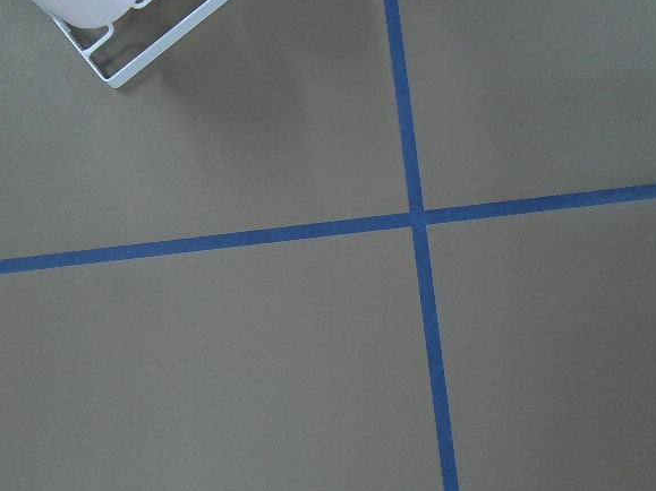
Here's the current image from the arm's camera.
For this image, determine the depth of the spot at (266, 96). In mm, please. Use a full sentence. In camera coordinates, the spot at (266, 96) has a depth of 370 mm.
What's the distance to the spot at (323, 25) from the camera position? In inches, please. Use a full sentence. Measured from the camera, the spot at (323, 25) is 14.6 in away.
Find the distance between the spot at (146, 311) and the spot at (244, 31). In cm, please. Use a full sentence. The real-world distance between the spot at (146, 311) and the spot at (244, 31) is approximately 20.9 cm.
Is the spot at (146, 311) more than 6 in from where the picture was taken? yes
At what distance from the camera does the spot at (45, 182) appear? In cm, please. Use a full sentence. The distance between the lens and the spot at (45, 182) is 37.5 cm.
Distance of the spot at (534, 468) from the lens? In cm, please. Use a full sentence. The camera is separated from the spot at (534, 468) by 34.5 cm.
